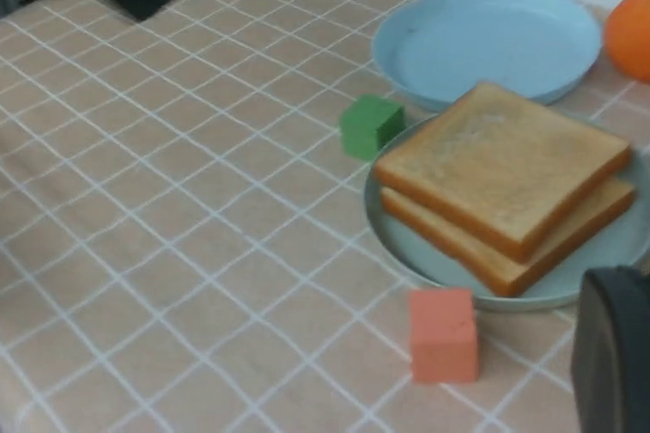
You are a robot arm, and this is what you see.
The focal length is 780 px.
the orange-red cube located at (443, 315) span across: 3.4 centimetres
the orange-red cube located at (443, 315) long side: 4.9 centimetres
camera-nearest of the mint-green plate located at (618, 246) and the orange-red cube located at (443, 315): the orange-red cube
